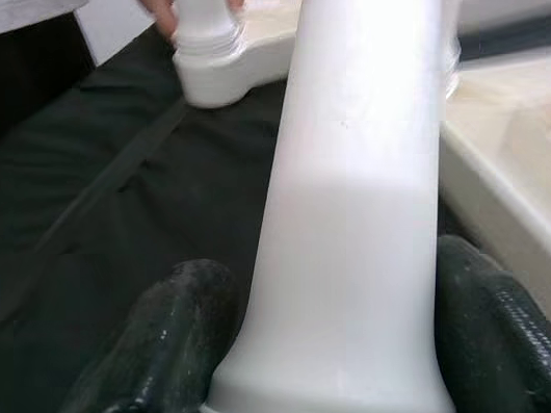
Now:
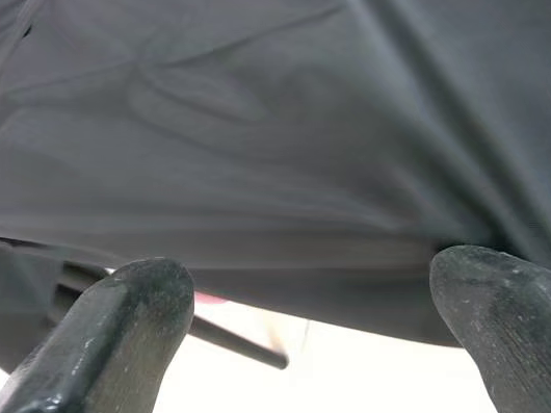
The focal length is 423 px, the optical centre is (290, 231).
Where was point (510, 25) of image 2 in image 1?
out of view
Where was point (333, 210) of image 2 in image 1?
out of view
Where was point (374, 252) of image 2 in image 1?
out of view
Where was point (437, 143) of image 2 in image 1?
out of view
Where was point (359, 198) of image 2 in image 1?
out of view
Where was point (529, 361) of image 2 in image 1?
on the gripper
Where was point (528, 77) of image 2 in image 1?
out of view
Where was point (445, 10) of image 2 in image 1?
out of view
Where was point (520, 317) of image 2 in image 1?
on the gripper
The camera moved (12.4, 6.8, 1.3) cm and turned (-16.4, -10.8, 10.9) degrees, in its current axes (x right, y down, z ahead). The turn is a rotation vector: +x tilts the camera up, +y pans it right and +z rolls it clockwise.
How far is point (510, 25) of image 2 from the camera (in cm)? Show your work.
In image 1: out of view, so can't triangulate
Depth by eye ≈ 9.8 cm
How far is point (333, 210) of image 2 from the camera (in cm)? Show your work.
In image 1: out of view, so can't triangulate
Depth by eye ≈ 11.3 cm
